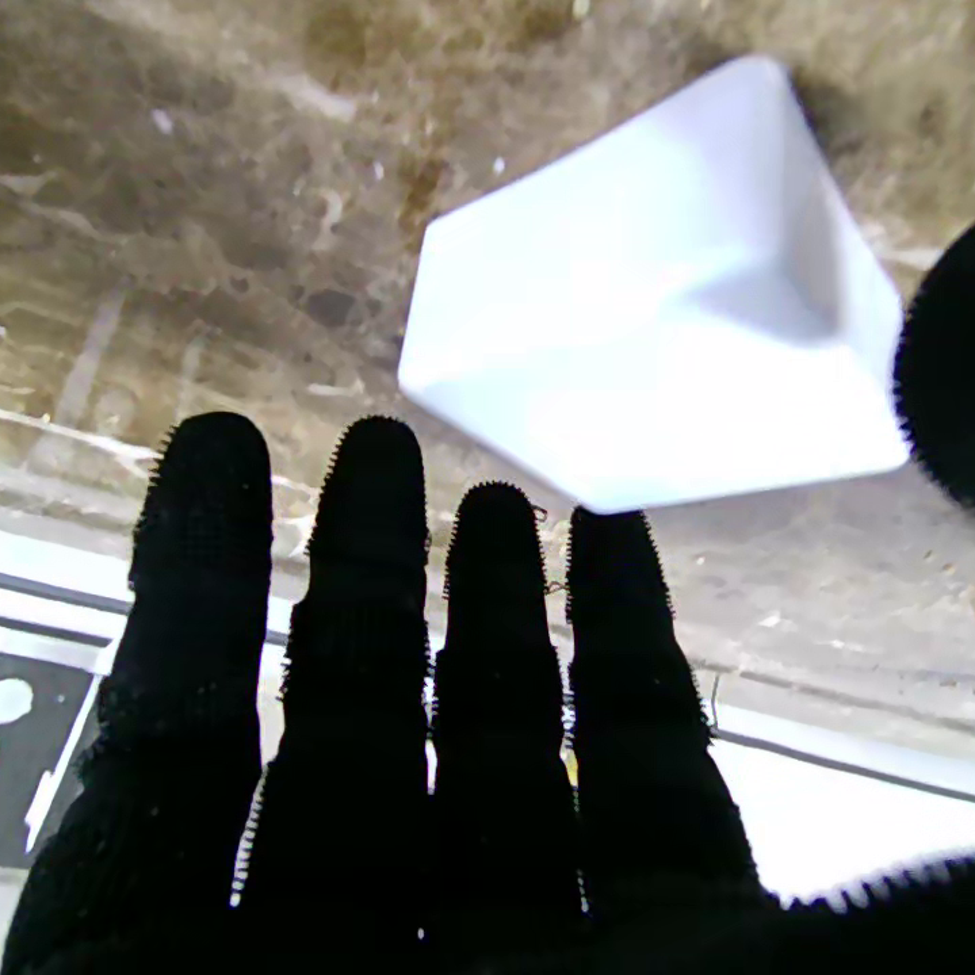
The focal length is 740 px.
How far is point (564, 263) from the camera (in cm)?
9.3
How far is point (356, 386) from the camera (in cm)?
17.5
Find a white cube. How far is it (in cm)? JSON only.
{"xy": [656, 316], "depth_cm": 8.4}
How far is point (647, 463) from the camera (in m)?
0.115
